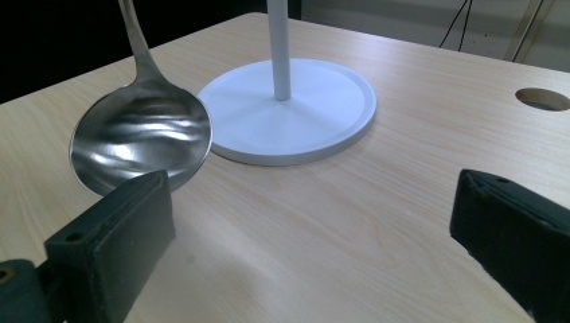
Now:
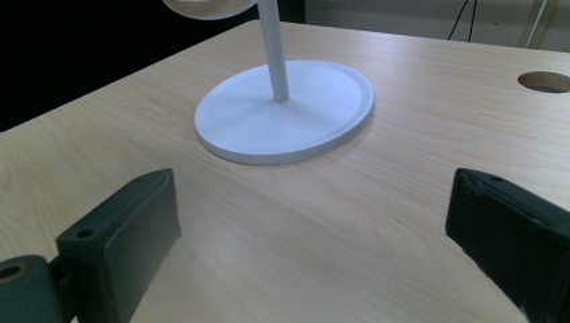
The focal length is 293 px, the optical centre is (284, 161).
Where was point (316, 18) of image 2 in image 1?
[312, 15]
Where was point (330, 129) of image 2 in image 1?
[332, 133]
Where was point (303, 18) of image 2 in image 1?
[299, 14]
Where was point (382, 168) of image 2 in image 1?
[385, 176]
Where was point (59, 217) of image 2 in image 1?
[43, 210]
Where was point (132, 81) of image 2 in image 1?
[123, 67]
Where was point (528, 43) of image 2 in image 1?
[514, 57]
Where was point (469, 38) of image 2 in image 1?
[460, 47]
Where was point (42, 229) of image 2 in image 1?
[24, 222]
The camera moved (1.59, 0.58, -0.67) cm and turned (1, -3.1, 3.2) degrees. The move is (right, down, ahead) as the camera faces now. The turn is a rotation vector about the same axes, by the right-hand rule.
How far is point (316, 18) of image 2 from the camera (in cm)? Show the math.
Same point in image 1: (312, 15)
Lens distortion: small
Without the rotation = (312, 15) rotated by (-1, 3.1, -3.2) degrees = (320, 19)
Shift in x = 320 - 316 = 4 px, too small to triangulate
Depth: about 158.6 cm
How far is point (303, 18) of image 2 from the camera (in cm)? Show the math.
Same point in image 1: (299, 14)
Lens distortion: small
Without the rotation = (299, 14) rotated by (-1, 3.1, -3.2) degrees = (307, 19)
Shift in x = 307 - 303 = 4 px, too small to triangulate
Depth: about 124.7 cm
